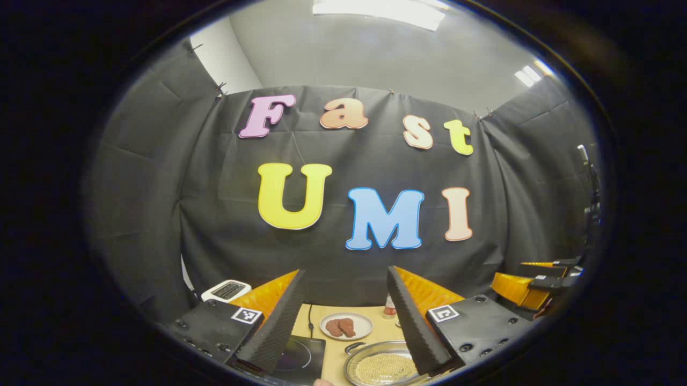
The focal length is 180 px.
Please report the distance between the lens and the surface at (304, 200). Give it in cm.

Somewhere near 72.4 cm.

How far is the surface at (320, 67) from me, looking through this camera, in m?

Depth: 1.898 m.

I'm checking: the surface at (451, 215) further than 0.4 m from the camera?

yes

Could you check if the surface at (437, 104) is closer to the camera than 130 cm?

yes

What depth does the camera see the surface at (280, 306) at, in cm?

It's roughly 7.9 cm from the lens.

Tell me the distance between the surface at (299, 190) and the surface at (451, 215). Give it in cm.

Estimated: 72.7 cm.

